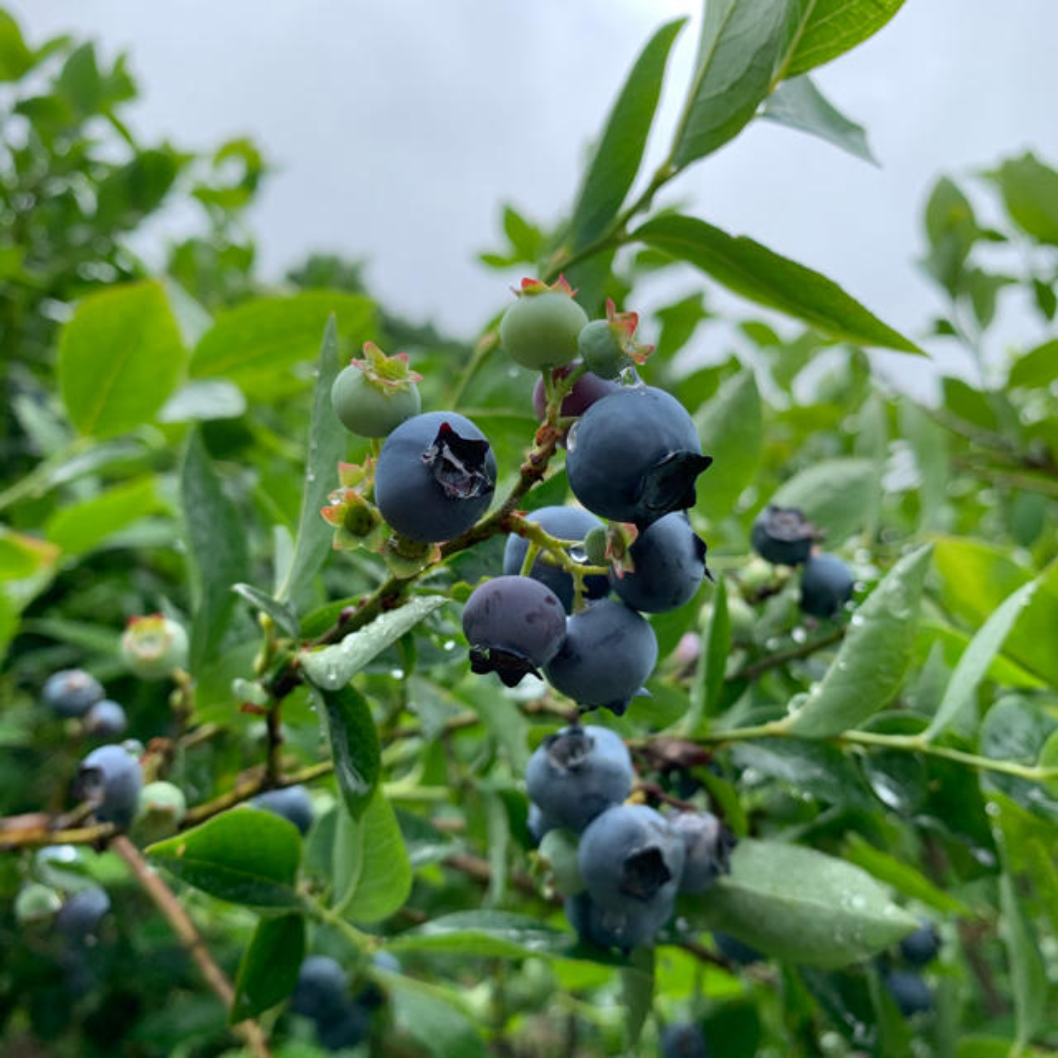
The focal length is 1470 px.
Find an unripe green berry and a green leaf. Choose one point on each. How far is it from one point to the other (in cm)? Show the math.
Unripe green berry: pixel (152, 647), depth ≈ 26.8 cm
Green leaf: pixel (767, 280), depth ≈ 20.0 cm
Gap in the image plane ≈ 11.5 cm
Depth gap = 26.8 − 20.0 = 6.8 cm
Distance = √(gap in the image plane² + depth gap²) = √(11.5² + 6.8²) = 13.4 cm
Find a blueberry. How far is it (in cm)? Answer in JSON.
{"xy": [635, 457], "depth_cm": 16.1}
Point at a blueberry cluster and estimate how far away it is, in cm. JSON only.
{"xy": [615, 840], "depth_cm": 20.8}
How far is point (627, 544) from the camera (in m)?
0.173
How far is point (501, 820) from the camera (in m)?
0.259
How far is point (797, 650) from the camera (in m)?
0.267
